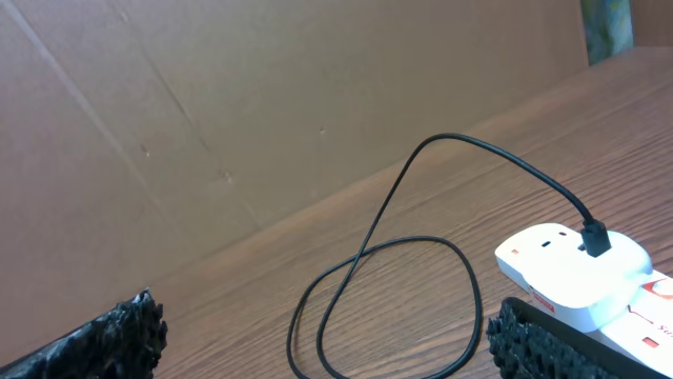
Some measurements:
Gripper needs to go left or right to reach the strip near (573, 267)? Right
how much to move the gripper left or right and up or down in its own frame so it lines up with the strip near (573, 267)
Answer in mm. 156 mm to the right and 68 mm down
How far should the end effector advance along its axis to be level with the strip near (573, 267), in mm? 109 mm
